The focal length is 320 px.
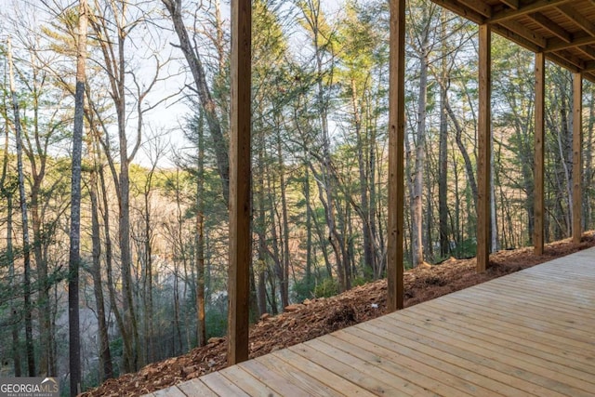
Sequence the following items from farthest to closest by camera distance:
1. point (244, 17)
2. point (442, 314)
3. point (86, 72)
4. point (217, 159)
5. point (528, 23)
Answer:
point (86, 72)
point (217, 159)
point (528, 23)
point (442, 314)
point (244, 17)

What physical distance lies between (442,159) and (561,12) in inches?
295

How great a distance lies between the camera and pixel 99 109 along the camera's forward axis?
10242mm

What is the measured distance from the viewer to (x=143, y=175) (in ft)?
35.7

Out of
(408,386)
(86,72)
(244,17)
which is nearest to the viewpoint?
(408,386)

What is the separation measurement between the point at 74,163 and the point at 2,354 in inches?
187

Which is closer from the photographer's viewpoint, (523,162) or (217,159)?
(217,159)

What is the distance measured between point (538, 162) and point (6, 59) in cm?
1194

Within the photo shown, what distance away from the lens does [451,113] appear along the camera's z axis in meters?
10.9

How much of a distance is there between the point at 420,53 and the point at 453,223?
7.81 metres

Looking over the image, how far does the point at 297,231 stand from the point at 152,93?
6.76 metres

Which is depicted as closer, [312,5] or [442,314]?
[442,314]

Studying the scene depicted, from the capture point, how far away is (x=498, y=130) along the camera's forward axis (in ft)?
38.8

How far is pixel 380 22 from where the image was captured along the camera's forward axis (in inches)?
332

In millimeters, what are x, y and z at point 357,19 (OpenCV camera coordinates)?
(1613, -4801, 8539)

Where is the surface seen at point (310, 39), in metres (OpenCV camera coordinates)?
(0.33, -4.14, 8.26)

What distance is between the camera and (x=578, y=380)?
1.65 metres

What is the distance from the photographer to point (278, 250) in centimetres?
1057

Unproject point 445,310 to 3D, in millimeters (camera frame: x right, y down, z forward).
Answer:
(1317, 991, 2820)

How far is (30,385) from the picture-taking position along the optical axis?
2.54 m

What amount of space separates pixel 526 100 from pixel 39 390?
14.0m

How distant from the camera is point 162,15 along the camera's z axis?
9047 mm

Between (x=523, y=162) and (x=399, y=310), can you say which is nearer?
(x=399, y=310)
